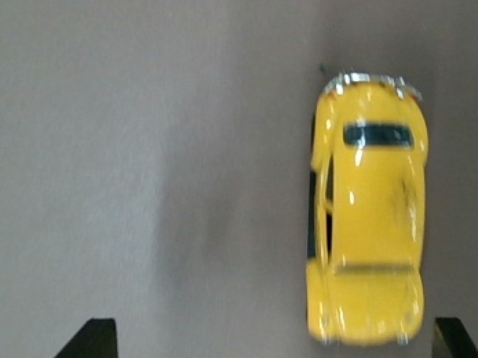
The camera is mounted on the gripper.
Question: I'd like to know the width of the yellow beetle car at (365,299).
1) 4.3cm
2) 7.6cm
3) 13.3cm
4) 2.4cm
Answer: 1

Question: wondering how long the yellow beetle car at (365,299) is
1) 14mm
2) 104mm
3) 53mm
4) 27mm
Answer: 2

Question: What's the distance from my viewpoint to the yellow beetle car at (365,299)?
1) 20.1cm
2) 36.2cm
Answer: 1

